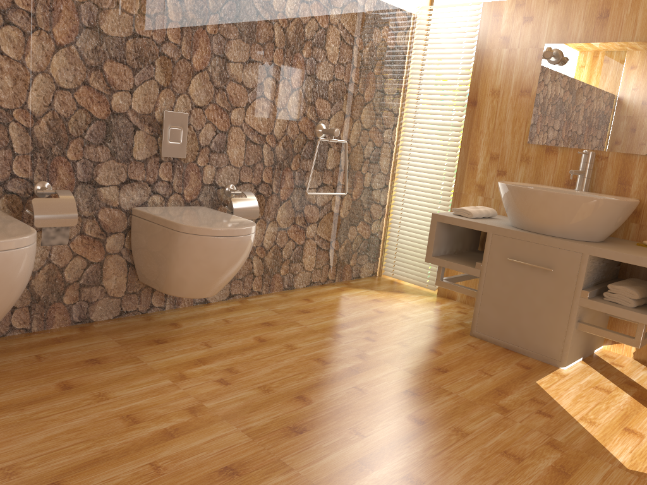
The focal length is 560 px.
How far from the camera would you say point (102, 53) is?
2191 millimetres

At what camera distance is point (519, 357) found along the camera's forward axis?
8.53 ft

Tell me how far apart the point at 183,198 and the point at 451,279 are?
4.85 feet

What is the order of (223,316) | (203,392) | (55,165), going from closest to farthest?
(203,392) < (55,165) < (223,316)

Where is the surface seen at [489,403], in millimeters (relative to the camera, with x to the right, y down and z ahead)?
(620, 602, 2088)

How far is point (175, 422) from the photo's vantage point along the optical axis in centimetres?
171

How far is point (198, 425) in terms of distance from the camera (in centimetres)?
171

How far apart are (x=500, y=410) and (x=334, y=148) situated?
1.76 meters

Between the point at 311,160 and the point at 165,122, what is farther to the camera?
the point at 311,160

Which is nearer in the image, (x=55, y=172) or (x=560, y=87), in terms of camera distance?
(x=55, y=172)

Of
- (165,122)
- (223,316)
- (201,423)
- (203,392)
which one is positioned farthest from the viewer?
(223,316)

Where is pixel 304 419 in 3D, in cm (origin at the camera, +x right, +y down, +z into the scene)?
(-6, 58, 182)

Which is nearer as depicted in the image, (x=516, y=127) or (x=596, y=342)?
(x=596, y=342)

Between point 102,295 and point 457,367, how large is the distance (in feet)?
5.10

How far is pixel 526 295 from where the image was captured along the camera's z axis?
8.58 feet

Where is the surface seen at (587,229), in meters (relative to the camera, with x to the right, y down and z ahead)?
(1.17, -0.06, 2.49)

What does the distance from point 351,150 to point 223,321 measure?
1.33 metres

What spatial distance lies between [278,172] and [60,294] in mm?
1229

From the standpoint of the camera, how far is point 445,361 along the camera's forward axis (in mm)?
2451

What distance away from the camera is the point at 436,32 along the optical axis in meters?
3.43

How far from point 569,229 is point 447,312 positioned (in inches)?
35.7

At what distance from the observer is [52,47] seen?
2.06 metres

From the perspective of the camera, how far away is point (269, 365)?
220cm
